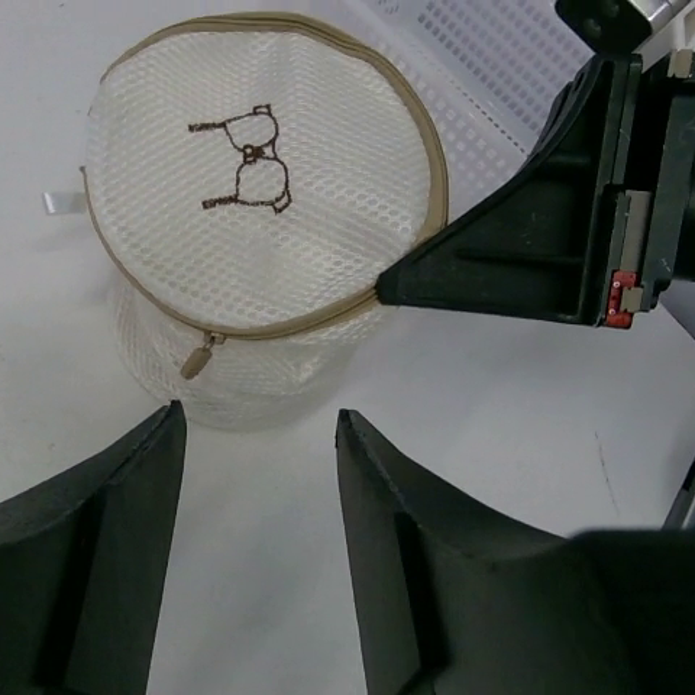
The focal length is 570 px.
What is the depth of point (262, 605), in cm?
30.3
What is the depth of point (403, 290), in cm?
23.9
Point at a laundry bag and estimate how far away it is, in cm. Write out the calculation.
Location: (265, 170)
Opposite edges: (106, 250), (446, 173)
Span in pixels = √((446 − 106)² + (250 − 173)²) = 349 px
Actual span ≈ 15.4 cm
Depth = focal length × actual span ÷ span in pixels = 570 × 15.4 ÷ 349 = 25.2 cm
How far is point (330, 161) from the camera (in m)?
0.249
